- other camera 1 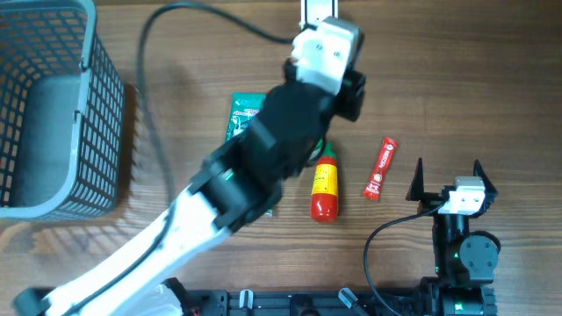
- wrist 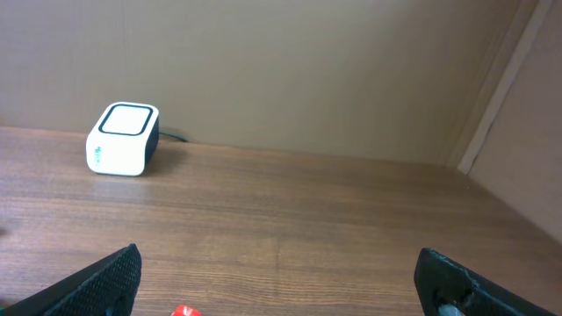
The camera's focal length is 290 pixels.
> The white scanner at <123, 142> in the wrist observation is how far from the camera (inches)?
17.7
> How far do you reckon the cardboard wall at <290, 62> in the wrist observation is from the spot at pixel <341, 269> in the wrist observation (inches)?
15.8
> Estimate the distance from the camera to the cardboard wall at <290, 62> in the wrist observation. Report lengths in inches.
22.5
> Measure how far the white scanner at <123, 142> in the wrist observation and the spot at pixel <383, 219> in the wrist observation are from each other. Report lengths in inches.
17.1
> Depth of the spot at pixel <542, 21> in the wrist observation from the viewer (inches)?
21.8
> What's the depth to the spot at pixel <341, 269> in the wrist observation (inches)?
13.8
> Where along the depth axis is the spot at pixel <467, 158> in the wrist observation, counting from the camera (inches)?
27.0
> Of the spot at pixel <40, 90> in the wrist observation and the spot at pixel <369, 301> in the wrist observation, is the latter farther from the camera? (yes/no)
no
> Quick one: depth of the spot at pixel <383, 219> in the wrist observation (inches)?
18.2
